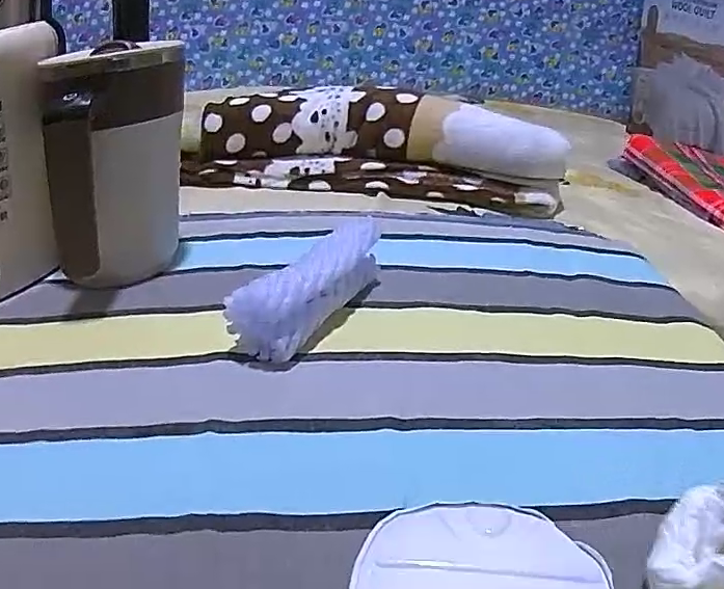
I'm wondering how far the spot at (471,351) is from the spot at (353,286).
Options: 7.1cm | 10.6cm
7.1cm
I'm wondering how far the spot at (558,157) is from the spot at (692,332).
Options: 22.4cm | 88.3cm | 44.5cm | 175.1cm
44.5cm
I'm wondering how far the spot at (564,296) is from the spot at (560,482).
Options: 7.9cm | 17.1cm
17.1cm
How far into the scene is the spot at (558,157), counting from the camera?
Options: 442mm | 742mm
742mm
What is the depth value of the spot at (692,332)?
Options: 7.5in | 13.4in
13.4in
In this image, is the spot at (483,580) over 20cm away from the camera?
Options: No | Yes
No
